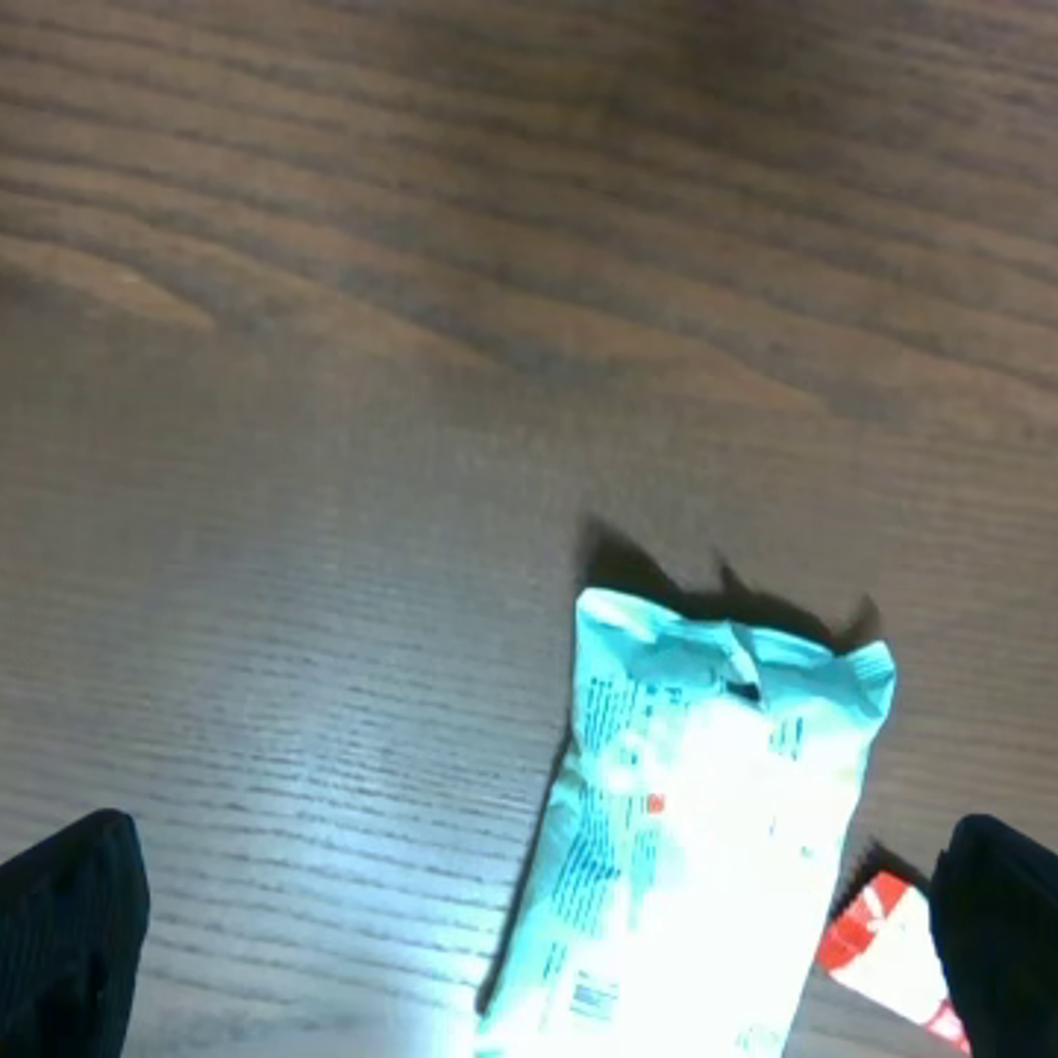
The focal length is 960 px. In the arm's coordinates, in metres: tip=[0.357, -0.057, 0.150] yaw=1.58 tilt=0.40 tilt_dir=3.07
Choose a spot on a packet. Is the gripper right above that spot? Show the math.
Packet: at (724, 715)
Going straight down, the gripper lands at: (508, 623)
Gap right in the picture: about 0.052 m
Gap up in the picture: about -0.018 m
Picture right, in the arm's axes = (cos(yaw), sin(yaw)) = (cos(1.58), sin(1.58)) = (-0.009, 1.000)
Picture up, in the arm's axes = (-sin(yaw), cos(yaw)) = (-1.000, -0.009)
Move = gap right * picture right + gap up * picture up = 0.052 * (-0.009, 1.000) + (-0.018) * (-1.000, -0.009) = (0.018, 0.052) m
Target = tip + move = (0.357, -0.057) + (0.018, 0.052) = (0.375, -0.005) m
Length of the move = sqrt(0.018^2 + 0.052^2) = 0.055 m
Lined up (within 0.02 m)? 0.055 >= 0.02, so no
